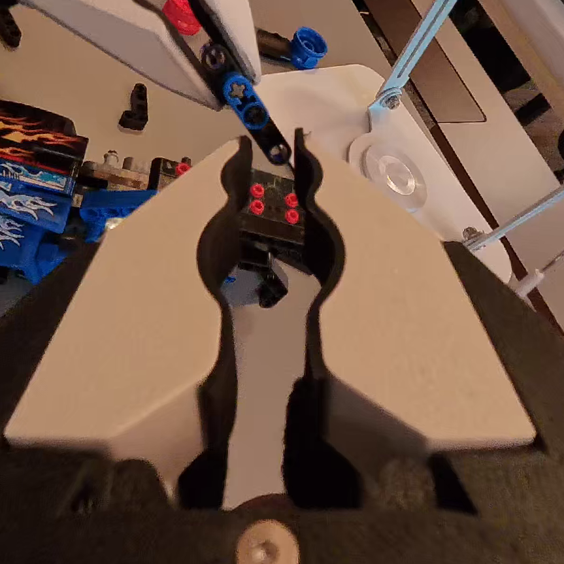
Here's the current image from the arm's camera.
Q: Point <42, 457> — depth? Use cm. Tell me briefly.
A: It's 6.5 cm away.
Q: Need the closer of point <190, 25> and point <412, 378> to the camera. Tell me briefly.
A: It looks like point <412, 378> is nearer.
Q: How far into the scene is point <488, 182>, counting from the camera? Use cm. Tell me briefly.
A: It's roughly 49.2 cm from the lens.
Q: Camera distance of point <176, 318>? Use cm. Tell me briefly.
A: Its depth is about 8.1 cm.
